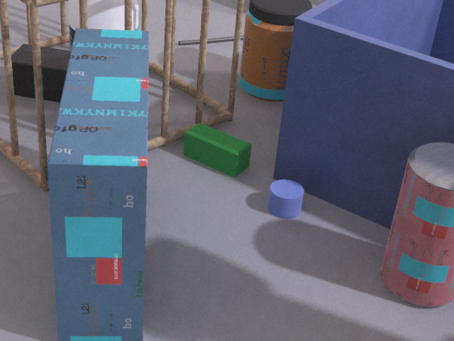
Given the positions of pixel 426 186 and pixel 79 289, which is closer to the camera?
pixel 79 289

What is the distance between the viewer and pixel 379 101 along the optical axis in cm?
65.7

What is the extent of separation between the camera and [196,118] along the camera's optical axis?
0.814 meters

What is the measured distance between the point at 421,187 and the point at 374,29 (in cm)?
29.5

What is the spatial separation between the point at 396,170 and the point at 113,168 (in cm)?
29.8

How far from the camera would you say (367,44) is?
0.640m

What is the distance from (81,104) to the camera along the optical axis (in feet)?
1.753

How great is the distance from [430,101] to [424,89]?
1.2cm

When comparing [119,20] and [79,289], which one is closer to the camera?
[79,289]

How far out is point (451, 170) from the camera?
572 mm

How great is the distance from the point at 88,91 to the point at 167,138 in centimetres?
24.6

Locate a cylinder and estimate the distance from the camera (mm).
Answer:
(285,199), 697 mm

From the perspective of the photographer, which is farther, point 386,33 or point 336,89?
point 386,33

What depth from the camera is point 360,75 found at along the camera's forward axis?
25.86 inches

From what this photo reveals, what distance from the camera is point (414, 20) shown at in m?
0.922

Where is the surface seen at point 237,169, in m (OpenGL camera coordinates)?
(0.011, 0.001, -0.755)

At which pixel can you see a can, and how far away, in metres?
(423, 230), 0.583 metres

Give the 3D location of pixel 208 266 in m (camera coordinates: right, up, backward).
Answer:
(-0.015, -0.081, -0.644)

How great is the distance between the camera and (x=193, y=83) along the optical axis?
3.021 feet
